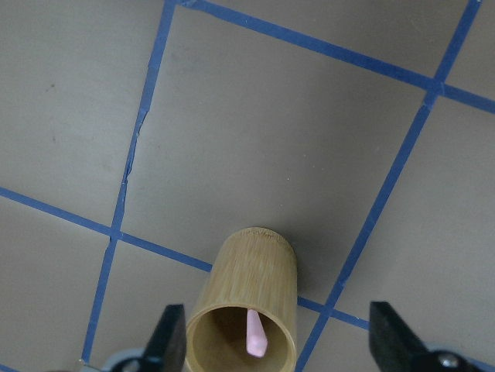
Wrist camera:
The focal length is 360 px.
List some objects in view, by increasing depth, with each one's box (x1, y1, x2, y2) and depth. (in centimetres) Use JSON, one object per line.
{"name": "pink object", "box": [246, 309, 268, 357], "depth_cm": 25.0}
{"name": "beige plastic cup", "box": [186, 227, 297, 372], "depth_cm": 28.1}

